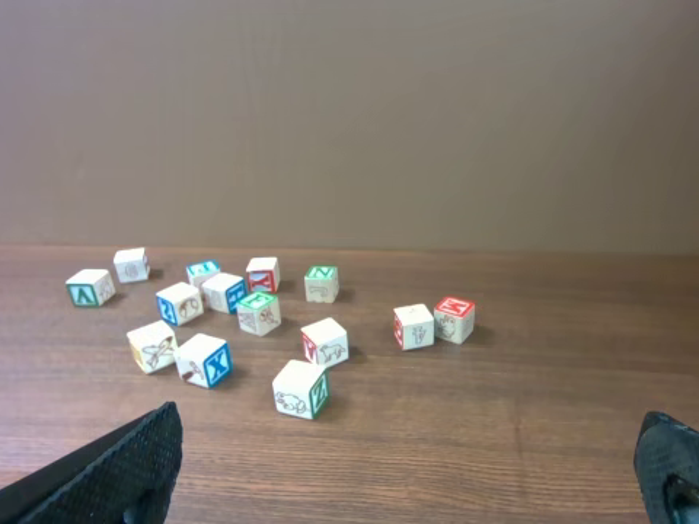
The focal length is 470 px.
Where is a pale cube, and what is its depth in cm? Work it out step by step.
Pixel: (153, 341)
Edge pixels: (147, 326), (162, 367)
Apparent size = sqrt((162 - 147)^2 + (367 - 326)^2) = 44 px
Actual size ≈ 3.8 cm
Distance = focal length * actual size / apparent size = 470 * 3.8 / 44 = 40.6 cm
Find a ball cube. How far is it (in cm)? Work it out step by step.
Pixel: (91, 290)
Edge pixels: (90, 270), (90, 306)
Apparent size = 306 - 270 = 36 px
Actual size ≈ 3.9 cm
Distance = focal length * actual size / apparent size = 470 * 3.9 / 36 = 50.9 cm
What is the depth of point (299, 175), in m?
0.601
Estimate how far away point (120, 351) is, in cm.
42.9
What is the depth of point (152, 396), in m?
0.374
